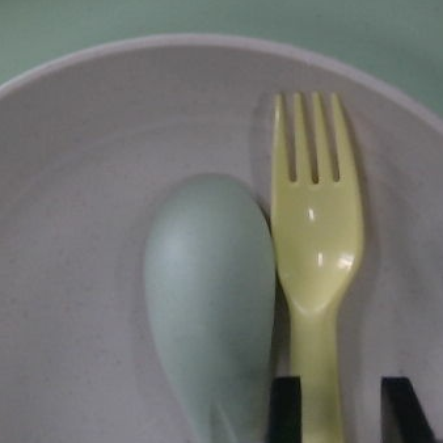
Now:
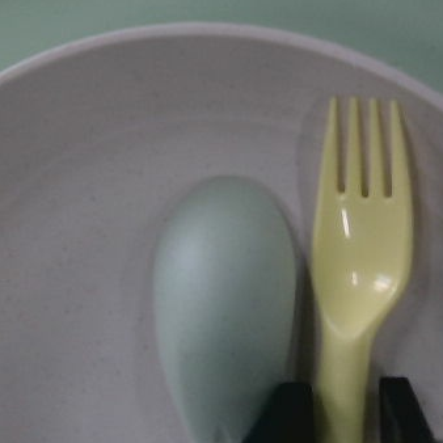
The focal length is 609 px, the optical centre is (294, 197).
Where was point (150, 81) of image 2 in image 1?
[128, 92]
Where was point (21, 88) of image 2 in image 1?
[11, 106]
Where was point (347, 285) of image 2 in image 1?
[321, 266]
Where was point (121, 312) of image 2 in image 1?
[118, 306]
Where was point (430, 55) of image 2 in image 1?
[386, 50]
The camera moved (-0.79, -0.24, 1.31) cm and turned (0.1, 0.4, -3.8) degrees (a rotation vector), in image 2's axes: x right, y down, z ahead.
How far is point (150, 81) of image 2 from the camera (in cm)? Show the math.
In image 1: (128, 92)
Lens distortion: small
With the camera's turn undone = (128, 92) rotated by (-0.1, -0.4, 3.8) degrees = (131, 82)
Shift in x = 131 - 150 = -19 px
Pixels from centre = 131 - 294 = -163 px
Depth = (focal length · move right - pixels from centre · move ahead) / shift = (609 · (-0.79) - (-163) · 1.31) / (-19) = (-481.11 - (-213.53)) / (-19) = -267.58 / (-19) = 14.1 cm
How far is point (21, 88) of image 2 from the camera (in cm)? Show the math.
In image 1: (11, 106)
Lens distortion: small
With the camera's turn undone = (11, 106) rotated by (-0.1, -0.4, 3.8) degrees = (13, 88)
Shift in x = 13 - 21 = -8 px, too small to triangulate
Depth by eye ≈ 13.7 cm
